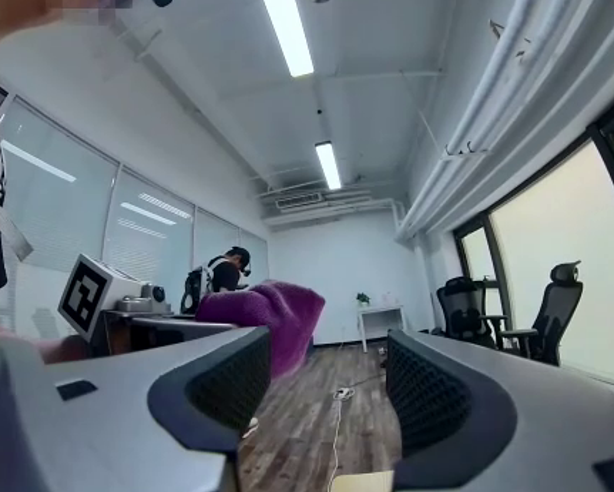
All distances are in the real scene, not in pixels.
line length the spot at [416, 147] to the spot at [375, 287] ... 258.8 cm
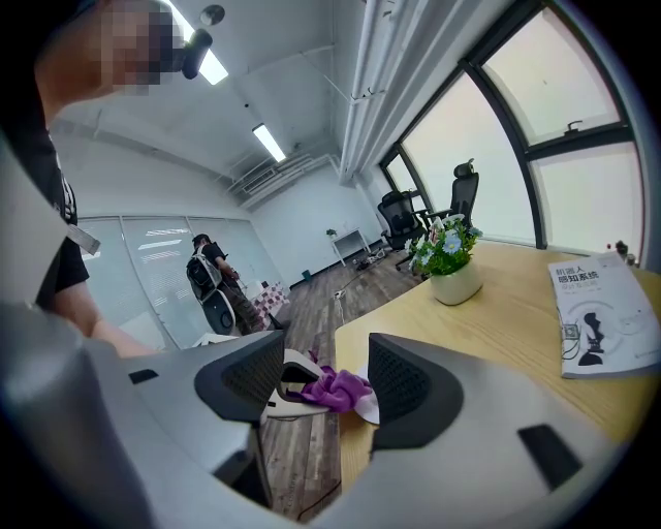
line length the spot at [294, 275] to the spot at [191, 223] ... 292.1 cm
